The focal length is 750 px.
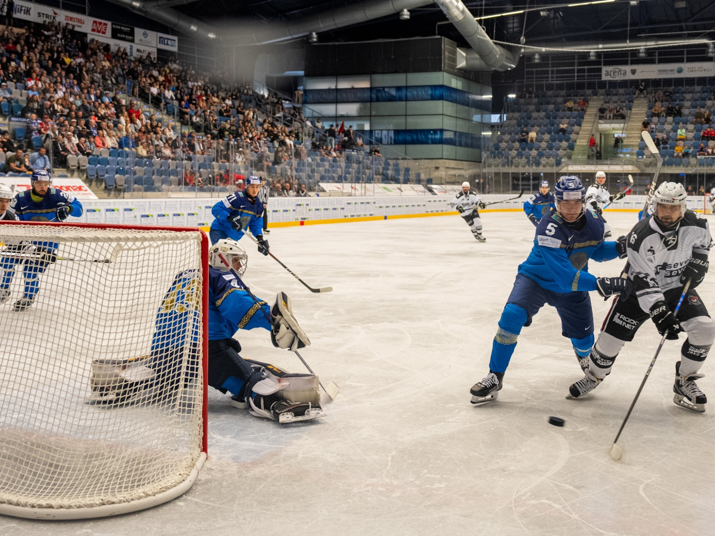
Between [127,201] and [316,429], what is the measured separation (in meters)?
11.0

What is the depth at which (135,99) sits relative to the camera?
20142 mm

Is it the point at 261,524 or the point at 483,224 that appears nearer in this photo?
the point at 261,524

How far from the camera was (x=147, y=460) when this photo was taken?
324 centimetres

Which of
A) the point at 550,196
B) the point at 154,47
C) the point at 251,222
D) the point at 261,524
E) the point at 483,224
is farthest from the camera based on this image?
the point at 154,47

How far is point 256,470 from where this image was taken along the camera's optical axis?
10.4 ft

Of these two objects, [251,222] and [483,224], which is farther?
[483,224]

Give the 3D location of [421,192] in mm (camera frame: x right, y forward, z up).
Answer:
(2269, 26600, 2678)

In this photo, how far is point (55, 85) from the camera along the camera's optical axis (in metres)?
17.5

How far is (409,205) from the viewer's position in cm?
2499

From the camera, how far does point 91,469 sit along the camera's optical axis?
3.16 metres

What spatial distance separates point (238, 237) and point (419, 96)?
2551cm

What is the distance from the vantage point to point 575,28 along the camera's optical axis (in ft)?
106

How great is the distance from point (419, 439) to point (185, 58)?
26.7m

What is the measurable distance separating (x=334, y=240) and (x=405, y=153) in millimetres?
19192

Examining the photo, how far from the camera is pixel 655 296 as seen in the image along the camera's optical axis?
383 cm

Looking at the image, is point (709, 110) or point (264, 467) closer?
point (264, 467)

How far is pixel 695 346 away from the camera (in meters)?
3.97

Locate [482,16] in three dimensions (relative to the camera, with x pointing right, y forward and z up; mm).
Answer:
(4632, 27661, 9332)

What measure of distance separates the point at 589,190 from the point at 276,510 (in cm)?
1248

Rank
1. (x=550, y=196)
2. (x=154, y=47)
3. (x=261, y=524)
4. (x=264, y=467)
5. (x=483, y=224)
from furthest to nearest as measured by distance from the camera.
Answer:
(x=154, y=47) → (x=483, y=224) → (x=550, y=196) → (x=264, y=467) → (x=261, y=524)

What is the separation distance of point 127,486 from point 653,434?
2469mm

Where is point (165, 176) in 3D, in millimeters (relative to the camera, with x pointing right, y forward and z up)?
(-3865, 15161, 1845)
